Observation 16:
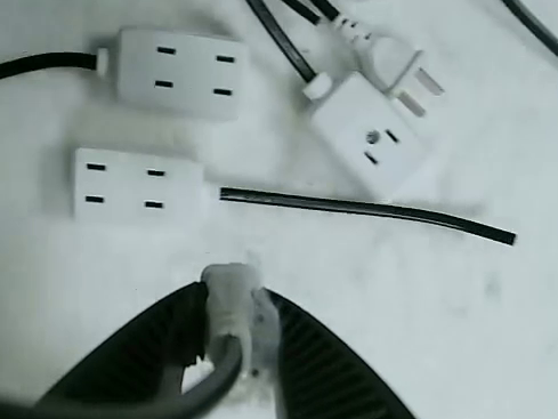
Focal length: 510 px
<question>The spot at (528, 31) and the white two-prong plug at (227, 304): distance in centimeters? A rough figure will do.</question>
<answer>19 cm</answer>
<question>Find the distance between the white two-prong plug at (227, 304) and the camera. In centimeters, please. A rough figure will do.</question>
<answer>12 cm</answer>
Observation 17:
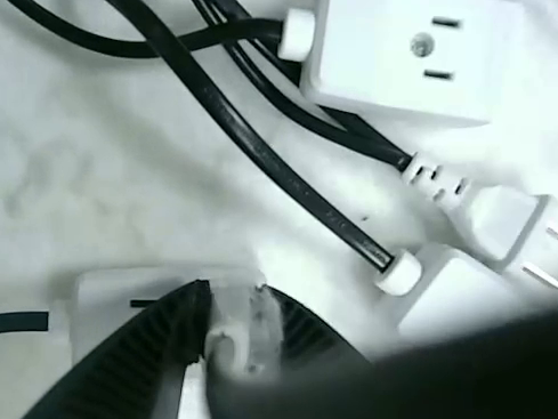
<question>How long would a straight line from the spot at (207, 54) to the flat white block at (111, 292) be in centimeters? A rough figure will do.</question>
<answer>6 cm</answer>
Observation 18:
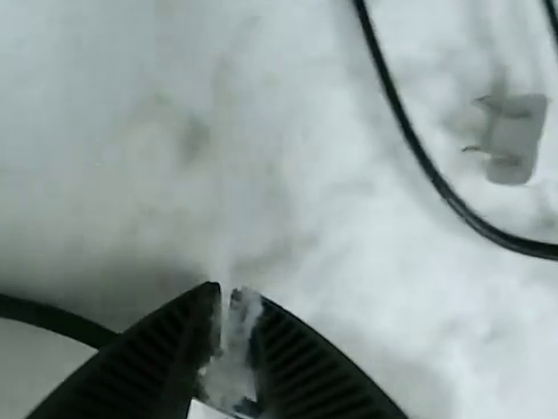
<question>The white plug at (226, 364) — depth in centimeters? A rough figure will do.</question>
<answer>12 cm</answer>
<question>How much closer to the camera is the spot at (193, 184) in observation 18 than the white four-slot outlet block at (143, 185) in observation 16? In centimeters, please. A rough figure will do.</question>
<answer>8 cm</answer>
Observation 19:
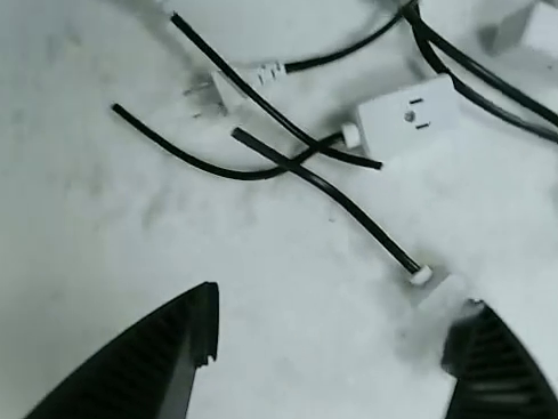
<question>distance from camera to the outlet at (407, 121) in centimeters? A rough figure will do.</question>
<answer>25 cm</answer>
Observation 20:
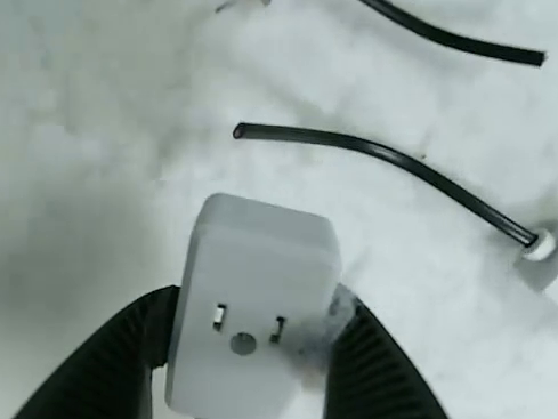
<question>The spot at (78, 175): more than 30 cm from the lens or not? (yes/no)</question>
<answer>no</answer>
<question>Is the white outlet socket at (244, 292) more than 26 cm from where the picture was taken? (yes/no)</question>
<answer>no</answer>
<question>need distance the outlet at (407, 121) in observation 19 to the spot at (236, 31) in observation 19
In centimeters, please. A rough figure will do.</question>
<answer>10 cm</answer>
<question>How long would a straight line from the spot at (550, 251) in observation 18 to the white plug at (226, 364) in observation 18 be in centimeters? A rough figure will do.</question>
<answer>9 cm</answer>
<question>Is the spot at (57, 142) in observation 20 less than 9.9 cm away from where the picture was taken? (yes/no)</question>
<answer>no</answer>
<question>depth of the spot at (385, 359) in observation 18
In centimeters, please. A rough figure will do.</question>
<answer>14 cm</answer>
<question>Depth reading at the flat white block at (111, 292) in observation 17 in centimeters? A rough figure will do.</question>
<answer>13 cm</answer>
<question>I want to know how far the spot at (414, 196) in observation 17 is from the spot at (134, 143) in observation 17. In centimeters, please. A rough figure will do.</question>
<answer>7 cm</answer>
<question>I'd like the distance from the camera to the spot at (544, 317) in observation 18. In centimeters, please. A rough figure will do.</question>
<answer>15 cm</answer>
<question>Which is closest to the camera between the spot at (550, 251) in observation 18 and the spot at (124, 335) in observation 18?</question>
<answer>the spot at (124, 335) in observation 18</answer>
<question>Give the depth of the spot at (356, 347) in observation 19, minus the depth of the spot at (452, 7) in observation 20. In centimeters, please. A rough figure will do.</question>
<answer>10 cm</answer>
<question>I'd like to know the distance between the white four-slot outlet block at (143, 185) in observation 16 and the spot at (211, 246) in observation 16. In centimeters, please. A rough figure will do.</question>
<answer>4 cm</answer>
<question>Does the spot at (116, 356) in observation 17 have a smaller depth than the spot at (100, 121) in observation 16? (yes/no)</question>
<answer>yes</answer>
